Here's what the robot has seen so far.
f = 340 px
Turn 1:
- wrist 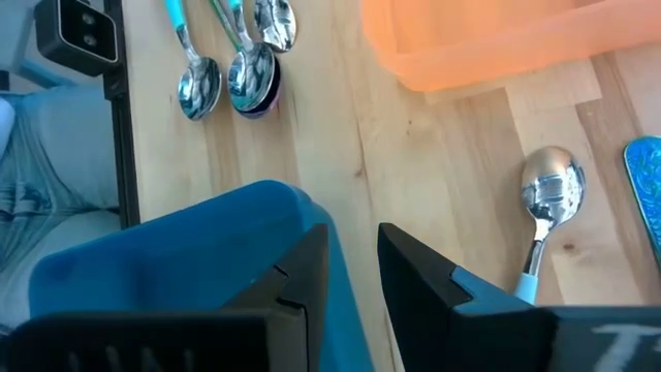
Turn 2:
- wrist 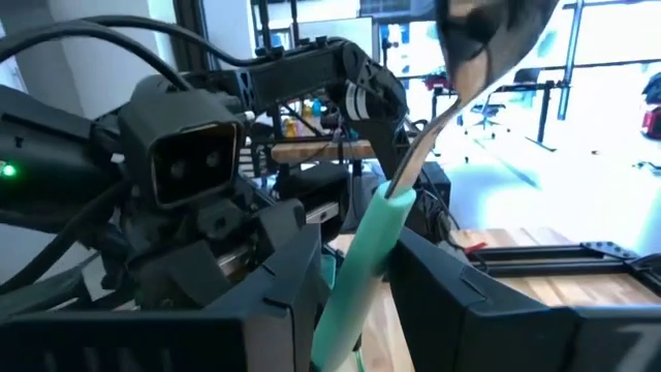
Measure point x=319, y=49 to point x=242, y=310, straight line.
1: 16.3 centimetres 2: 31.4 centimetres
2
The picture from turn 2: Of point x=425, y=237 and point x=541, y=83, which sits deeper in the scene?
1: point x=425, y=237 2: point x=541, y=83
2
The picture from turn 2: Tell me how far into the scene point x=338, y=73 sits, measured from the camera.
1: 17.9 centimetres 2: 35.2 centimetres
2
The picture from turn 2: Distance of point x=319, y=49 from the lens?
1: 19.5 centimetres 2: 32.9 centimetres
2
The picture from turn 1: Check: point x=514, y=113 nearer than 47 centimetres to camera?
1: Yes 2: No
1
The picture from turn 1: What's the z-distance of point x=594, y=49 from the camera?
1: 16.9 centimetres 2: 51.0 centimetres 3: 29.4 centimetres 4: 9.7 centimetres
1
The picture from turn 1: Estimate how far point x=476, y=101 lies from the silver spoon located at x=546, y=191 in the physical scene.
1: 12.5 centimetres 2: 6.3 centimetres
2
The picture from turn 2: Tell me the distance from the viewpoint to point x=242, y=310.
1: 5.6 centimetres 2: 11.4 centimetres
1
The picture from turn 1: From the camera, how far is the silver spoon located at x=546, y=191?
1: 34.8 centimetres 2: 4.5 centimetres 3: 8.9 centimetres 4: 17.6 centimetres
4
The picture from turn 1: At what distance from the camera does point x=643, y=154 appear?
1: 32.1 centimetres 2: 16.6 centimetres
2
